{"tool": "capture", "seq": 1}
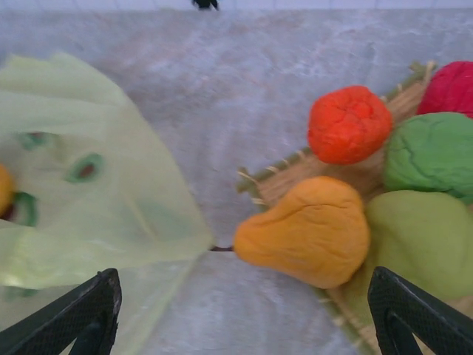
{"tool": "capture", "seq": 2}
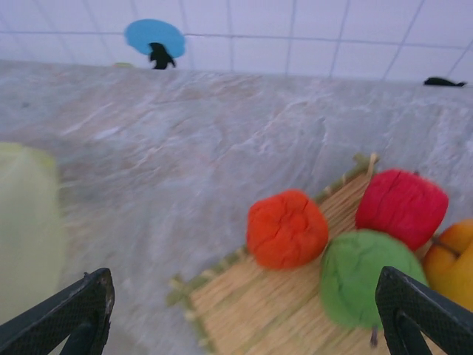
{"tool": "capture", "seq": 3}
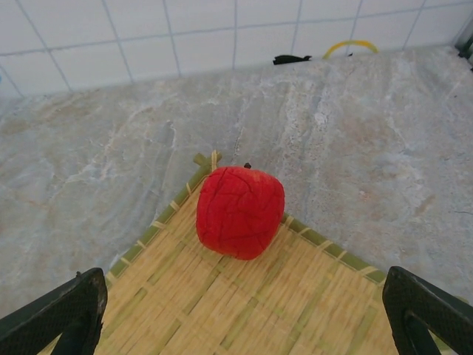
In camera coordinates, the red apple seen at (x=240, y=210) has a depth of 17.6 centimetres.
